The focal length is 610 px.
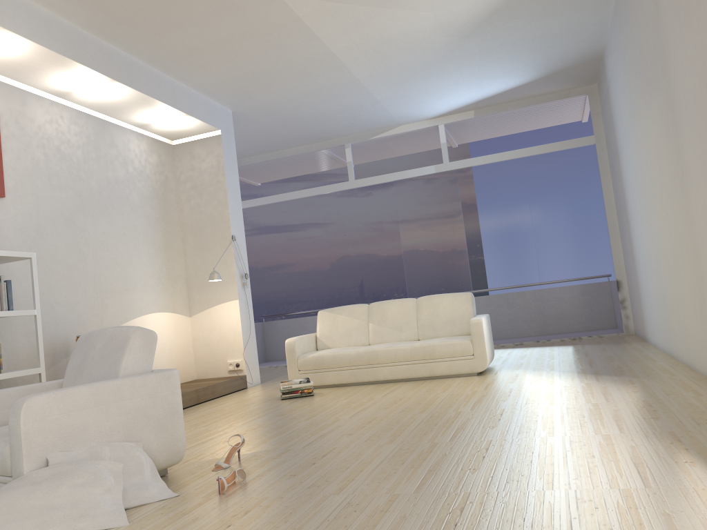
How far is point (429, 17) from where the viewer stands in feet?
20.0

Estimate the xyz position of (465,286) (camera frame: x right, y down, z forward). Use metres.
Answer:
(1.70, 0.33, 9.26)

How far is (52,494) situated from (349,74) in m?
5.85

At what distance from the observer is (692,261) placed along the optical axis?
14.5 feet

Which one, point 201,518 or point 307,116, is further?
point 307,116

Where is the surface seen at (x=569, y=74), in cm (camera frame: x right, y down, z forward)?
(289, -255, 819)

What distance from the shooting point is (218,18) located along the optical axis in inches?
221

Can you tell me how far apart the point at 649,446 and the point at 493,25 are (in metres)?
4.92

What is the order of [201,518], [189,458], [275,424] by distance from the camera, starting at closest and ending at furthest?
[201,518]
[189,458]
[275,424]

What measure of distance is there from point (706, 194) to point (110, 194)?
5.61m

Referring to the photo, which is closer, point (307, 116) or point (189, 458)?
point (189, 458)

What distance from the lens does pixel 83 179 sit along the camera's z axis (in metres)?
6.26

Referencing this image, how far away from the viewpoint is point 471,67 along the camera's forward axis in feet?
24.8

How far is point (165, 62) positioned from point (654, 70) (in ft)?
15.2

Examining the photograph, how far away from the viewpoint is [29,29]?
4905 mm

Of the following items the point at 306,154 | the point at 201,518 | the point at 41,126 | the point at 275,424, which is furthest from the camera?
the point at 306,154

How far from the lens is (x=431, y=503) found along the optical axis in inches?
94.6

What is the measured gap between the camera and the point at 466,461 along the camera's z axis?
2.96m

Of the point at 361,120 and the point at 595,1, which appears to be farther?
the point at 361,120

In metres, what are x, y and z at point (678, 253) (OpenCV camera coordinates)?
(2.57, -0.09, 4.85)

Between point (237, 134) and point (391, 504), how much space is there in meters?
7.48

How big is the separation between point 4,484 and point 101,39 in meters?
4.32

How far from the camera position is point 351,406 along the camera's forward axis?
16.6 ft
